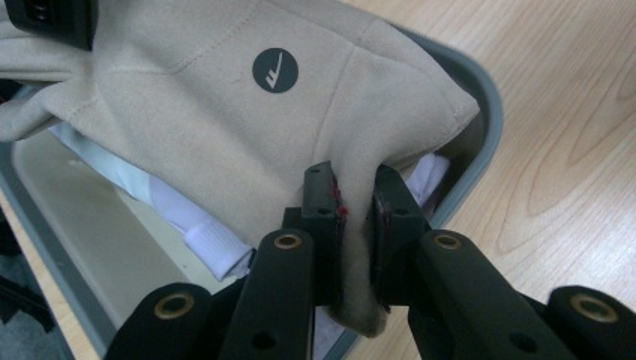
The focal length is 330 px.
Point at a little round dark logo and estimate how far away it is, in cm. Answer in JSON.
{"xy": [275, 69], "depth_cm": 14.6}
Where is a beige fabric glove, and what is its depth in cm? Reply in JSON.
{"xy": [221, 111], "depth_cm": 14.7}
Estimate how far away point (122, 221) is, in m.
0.244
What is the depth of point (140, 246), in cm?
23.1
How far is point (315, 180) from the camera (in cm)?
9.8
